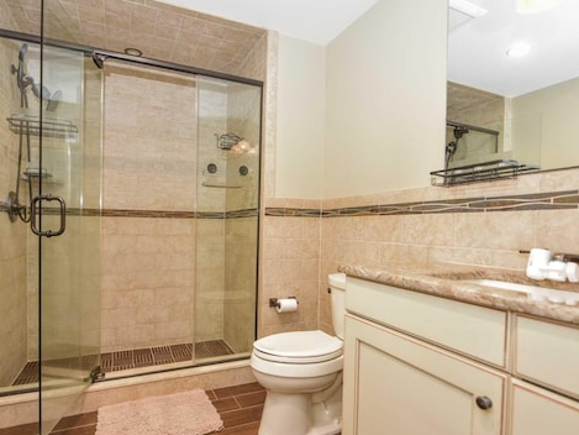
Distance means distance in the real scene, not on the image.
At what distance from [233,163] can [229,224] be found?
19.1 inches

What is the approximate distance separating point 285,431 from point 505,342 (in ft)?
3.82

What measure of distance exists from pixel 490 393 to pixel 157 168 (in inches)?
102

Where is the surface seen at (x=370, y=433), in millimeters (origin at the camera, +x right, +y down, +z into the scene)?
(287, 773, 1106)

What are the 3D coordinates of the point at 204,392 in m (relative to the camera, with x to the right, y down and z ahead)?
(-0.55, 1.12, 1.91)

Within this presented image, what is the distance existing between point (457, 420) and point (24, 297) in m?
2.50

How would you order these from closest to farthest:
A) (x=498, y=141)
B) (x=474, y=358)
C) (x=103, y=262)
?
(x=474, y=358)
(x=498, y=141)
(x=103, y=262)

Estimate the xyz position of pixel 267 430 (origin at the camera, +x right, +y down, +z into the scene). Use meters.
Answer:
(-0.12, 1.07, 1.50)

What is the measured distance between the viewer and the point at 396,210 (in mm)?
1768

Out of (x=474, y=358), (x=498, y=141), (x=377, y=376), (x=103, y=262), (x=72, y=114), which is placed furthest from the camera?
(x=103, y=262)

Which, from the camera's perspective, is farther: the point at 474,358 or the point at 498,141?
the point at 498,141

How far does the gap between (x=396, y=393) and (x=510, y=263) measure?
27.0 inches

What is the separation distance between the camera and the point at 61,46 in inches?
61.5

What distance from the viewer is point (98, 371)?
1.79m

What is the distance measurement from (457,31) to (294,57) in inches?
43.8

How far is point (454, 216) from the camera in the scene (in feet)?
4.90

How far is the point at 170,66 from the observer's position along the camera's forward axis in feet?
6.59

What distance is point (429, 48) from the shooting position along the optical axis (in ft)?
5.47

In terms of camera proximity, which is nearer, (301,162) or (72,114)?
(72,114)

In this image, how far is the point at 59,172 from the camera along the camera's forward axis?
1522 mm

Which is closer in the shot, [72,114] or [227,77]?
[72,114]

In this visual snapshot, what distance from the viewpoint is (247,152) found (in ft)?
7.73

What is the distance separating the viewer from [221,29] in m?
2.22
